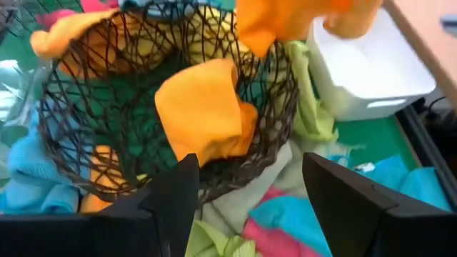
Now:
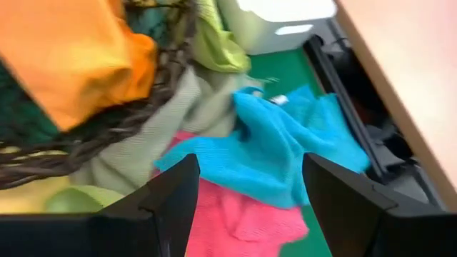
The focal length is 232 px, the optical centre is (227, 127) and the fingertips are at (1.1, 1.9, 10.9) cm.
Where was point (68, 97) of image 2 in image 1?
[195, 150]
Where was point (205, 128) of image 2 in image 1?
[292, 188]
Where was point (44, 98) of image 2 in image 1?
[176, 148]
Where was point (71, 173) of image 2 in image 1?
[195, 209]
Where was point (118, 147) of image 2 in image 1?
[225, 195]
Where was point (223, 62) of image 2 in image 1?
[314, 132]
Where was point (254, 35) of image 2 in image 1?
[344, 106]
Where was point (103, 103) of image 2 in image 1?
[215, 156]
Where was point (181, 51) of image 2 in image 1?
[279, 121]
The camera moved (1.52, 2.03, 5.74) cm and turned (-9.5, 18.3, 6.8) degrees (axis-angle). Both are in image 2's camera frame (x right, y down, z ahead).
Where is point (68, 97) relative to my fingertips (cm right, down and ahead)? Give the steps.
Match in image 1: (195, 150)
Lens distortion: small
With the camera's turn undone = (195, 150) rotated by (9.5, -18.3, -6.8) degrees = (114, 120)
Disparity in x = 114 - 68 = 46 px
Pixels from centre = 114 - 227 = -113 px
Depth = (focal length * move right - pixels from centre * move ahead) / disparity = (232 * 1.52 - (-113) * 5.74) / 46 = (352.64 - (-648.62)) / 46 = 1001.26 / 46 = 21.8 cm
Right of the camera ≈ -15.2 cm
Down from the camera ≈ -2.9 cm
Offset = (right, down, depth) - fingertips = (-15.2, -2.9, 21.8) - (1.1, 1.9, 10.9) = (-16.3, -4.8, 10.9) cm
Between the fingers? no
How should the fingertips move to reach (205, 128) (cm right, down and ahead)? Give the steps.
Match in image 1: (292, 188)
Lens distortion: small
With the camera's turn undone = (292, 188) rotated by (9.5, -18.3, -6.8) degrees = (220, 143)
Disparity in x = 220 - 205 = 15 px
Pixels from centre = 220 - 227 = -7 px
Depth = (focal length * move right - pixels from centre * move ahead) / disparity = (232 * 1.52 - (-7) * 5.74) / 15 = (352.64 - (-40.18)) / 15 = 392.82 / 15 = 26.2 cm
Right of the camera = (x - centre x) * depth / focal length = (205 - 227) * 26.2 / 232 = -2.5 cm
Down from the camera = (y - centre y) * depth / focal length = (128 - 127) * 26.2 / 232 = 0.1 cm
Offset = (right, down, depth) - fingertips = (-2.5, 0.1, 26.2) - (1.1, 1.9, 10.9) = (-3.6, -1.8, 15.3) cm
Between the fingers? no
